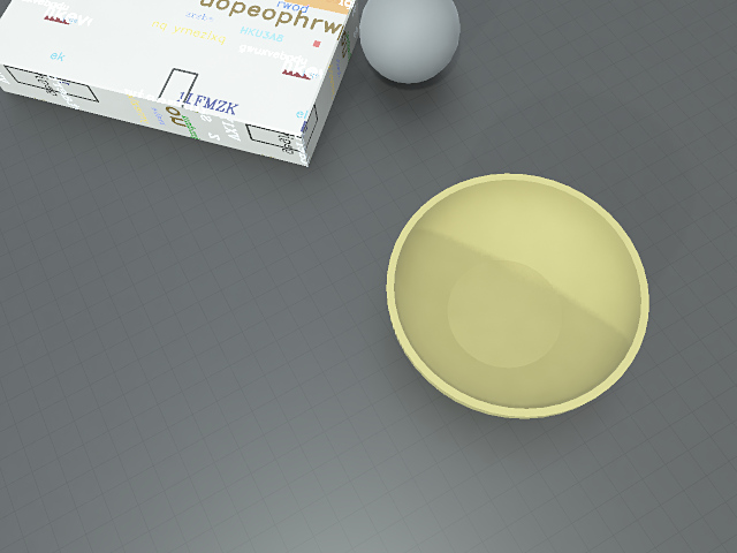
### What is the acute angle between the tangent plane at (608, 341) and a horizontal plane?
about 52°

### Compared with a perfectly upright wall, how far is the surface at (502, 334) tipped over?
about 90°

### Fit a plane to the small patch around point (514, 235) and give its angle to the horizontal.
about 37°

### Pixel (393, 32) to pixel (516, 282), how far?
about 11.1 centimeters

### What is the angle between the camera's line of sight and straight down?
about 22°

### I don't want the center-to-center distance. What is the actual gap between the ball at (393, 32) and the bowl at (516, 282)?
about 6.0 centimeters

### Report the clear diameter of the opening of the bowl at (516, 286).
about 8.5 centimeters

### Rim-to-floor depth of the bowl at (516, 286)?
about 2.8 centimeters

